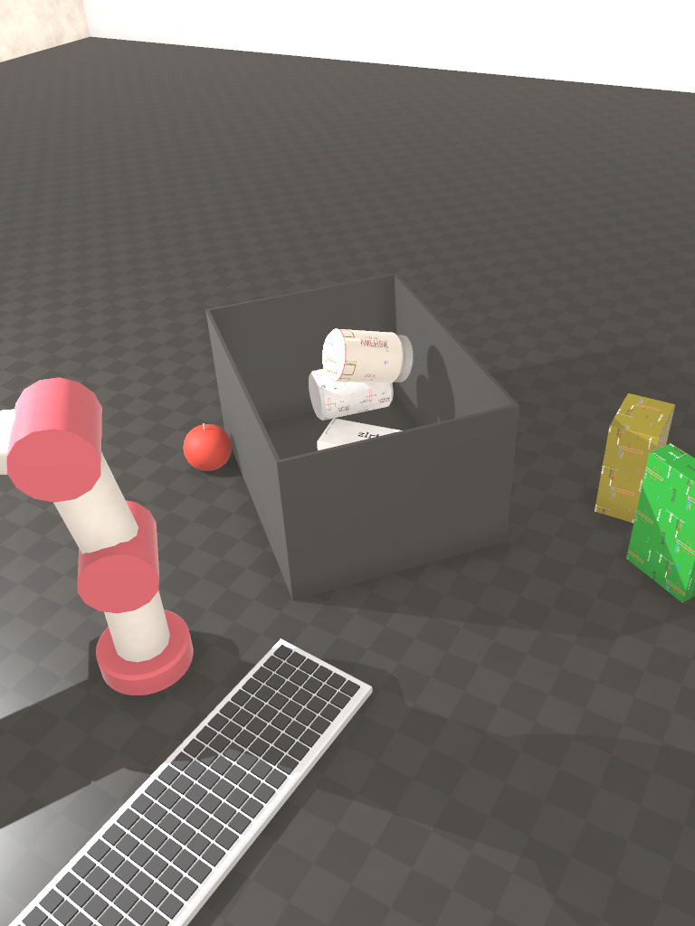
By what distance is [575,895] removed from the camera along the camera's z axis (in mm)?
775

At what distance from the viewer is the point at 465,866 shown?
800mm

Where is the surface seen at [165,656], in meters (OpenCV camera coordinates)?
(-0.208, 0.221, 0.972)

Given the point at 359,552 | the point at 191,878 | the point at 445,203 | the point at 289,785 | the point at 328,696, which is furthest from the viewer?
the point at 445,203

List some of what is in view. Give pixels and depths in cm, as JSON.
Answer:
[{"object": "keyboard", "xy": [205, 799], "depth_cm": 84.8}, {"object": "can", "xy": [346, 396], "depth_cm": 122.6}]

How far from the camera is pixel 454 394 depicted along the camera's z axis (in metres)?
1.192

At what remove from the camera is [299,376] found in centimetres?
136.5

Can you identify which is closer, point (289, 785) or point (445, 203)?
point (289, 785)

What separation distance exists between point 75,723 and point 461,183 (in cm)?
176.5

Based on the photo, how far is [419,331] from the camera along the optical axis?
4.160 ft

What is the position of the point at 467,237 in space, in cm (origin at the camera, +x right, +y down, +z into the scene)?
(27.6, -52.0, 196.5)

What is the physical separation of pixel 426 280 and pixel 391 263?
0.381 feet

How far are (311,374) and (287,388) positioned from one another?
0.447 feet

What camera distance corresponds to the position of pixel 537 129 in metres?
2.585

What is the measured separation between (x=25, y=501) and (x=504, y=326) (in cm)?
91.1

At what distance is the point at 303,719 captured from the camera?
918 mm

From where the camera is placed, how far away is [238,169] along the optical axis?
241.0cm

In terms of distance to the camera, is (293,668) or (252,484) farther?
(252,484)
